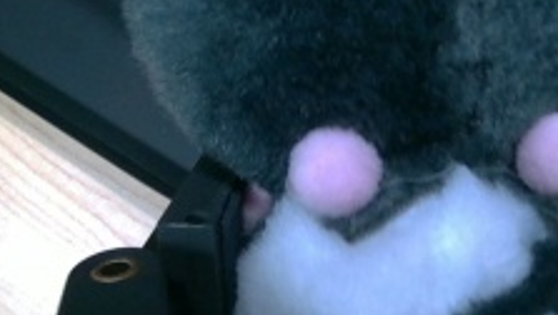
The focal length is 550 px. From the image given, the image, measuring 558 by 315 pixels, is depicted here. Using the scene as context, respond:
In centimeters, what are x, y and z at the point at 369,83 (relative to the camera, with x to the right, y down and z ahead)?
(1.2, -1.0, 7.2)

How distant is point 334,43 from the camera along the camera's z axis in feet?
0.23

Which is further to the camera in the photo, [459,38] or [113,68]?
[113,68]

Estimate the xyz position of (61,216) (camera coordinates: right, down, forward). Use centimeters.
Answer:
(-9.1, 2.5, 24.1)

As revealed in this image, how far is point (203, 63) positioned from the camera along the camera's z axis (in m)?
0.08

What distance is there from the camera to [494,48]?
6.9 centimetres

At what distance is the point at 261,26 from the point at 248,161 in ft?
0.06

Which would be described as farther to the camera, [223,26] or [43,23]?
[43,23]

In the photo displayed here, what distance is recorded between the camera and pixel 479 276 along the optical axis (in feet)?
0.23

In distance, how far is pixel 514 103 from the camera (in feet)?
0.23

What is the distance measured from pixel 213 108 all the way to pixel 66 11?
0.21 metres

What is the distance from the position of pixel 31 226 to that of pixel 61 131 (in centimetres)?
4.2

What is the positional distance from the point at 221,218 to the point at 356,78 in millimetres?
28

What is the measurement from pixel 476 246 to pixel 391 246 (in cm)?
1.1

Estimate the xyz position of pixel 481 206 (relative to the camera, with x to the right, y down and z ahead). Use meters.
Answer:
(0.028, 0.007, 0.073)

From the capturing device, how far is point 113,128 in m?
0.24

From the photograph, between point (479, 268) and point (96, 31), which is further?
point (96, 31)

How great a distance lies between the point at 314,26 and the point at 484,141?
2.8 cm

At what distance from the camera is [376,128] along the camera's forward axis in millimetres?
73

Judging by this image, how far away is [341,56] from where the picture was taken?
7.1 cm

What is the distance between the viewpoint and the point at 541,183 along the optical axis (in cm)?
7.3
